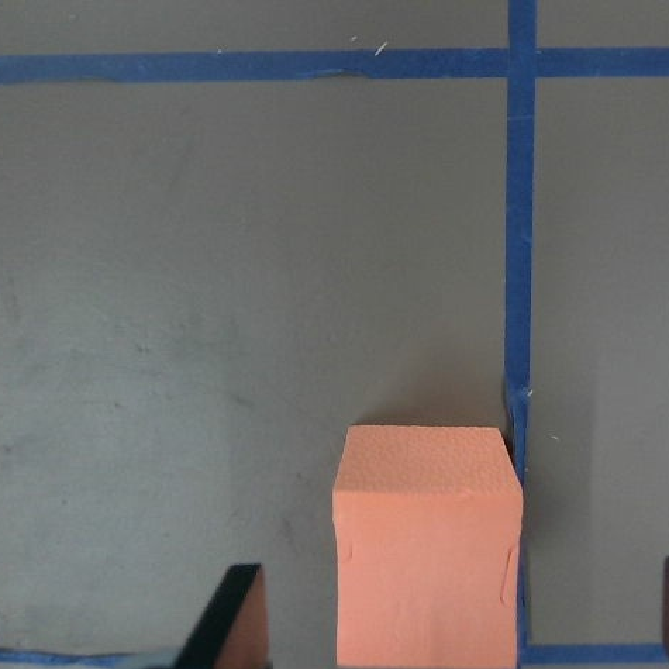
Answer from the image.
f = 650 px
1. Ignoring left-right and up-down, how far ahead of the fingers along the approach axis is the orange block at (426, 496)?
4.0 cm
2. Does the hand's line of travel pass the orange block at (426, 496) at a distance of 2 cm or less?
yes
